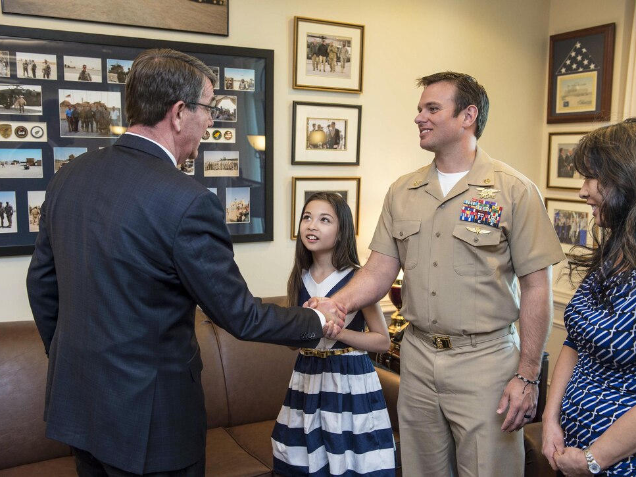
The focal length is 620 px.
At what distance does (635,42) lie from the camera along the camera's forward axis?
3.72 m

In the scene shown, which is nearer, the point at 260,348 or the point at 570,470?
the point at 570,470

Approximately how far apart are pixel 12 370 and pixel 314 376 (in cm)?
144

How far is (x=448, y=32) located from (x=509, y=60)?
1.78 ft

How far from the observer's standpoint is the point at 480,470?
2.14 metres

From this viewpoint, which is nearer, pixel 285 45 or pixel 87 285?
pixel 87 285

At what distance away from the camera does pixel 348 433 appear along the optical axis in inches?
97.0

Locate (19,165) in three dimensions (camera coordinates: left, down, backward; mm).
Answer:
(1447, -354, -3031)

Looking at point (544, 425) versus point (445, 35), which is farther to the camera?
point (445, 35)

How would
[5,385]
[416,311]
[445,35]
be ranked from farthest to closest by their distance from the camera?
1. [445,35]
2. [5,385]
3. [416,311]

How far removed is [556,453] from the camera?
176 centimetres

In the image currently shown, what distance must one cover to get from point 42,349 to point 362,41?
247 cm

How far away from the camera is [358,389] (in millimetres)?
2470

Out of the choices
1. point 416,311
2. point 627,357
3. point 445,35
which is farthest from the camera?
point 445,35

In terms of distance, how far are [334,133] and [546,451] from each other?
240cm

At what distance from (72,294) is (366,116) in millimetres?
2574

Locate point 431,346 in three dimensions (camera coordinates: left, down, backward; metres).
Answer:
(-0.42, 0.40, -2.28)

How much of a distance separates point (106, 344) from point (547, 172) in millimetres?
3661

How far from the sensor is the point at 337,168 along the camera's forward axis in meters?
3.83

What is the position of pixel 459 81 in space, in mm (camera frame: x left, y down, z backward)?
(-539, -597, -2357)

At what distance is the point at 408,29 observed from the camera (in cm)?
398

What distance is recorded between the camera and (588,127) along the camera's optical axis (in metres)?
4.13

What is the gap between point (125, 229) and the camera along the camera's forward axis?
1.62m
